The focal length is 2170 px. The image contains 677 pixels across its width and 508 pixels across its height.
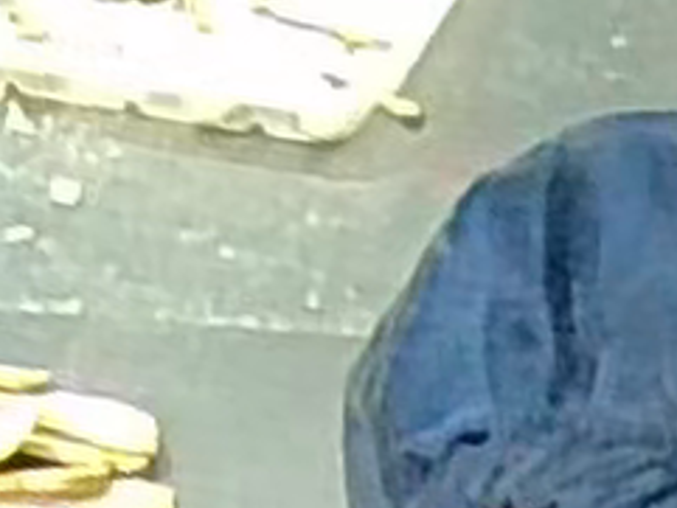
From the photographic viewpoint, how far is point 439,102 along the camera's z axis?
21.86 inches

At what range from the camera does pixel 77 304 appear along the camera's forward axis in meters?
0.487

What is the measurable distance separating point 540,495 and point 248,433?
224mm

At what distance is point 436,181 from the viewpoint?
526mm

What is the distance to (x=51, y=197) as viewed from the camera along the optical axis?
0.524m

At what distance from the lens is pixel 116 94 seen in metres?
0.552

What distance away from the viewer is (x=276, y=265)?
501mm

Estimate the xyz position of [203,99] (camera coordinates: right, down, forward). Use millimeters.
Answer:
(-34, -39, 543)

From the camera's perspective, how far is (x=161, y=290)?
1.618 feet

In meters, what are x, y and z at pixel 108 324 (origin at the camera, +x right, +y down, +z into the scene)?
(-0.051, 0.015, 0.480)

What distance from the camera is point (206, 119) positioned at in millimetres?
541

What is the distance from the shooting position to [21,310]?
485 mm

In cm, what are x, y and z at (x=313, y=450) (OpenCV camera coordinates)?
(-0.5, 4.0, 43.9)
